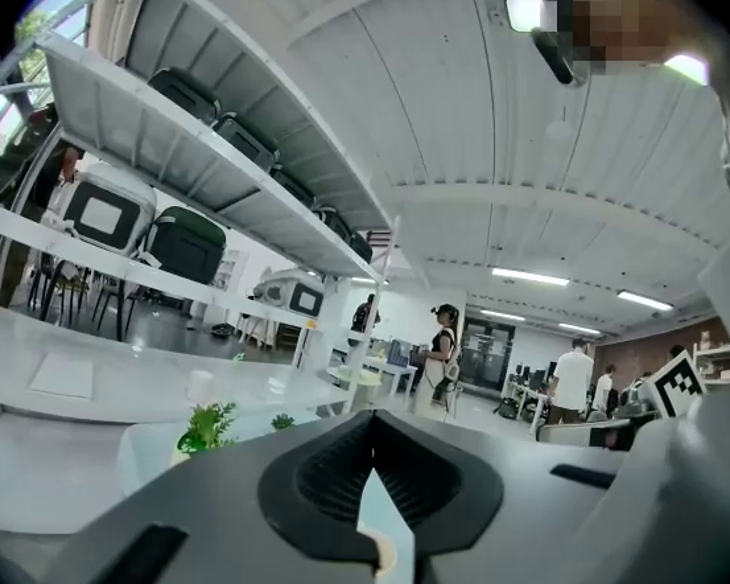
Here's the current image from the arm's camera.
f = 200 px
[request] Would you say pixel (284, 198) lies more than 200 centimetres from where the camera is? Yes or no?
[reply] No.
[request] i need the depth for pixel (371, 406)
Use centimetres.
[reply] 272.5 centimetres.
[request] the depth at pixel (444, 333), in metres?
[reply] 2.133 metres.
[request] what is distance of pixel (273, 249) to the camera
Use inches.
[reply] 52.4 inches.
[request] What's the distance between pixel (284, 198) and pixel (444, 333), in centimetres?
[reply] 204.6 centimetres.
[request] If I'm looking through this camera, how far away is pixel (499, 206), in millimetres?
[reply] 2142 millimetres.
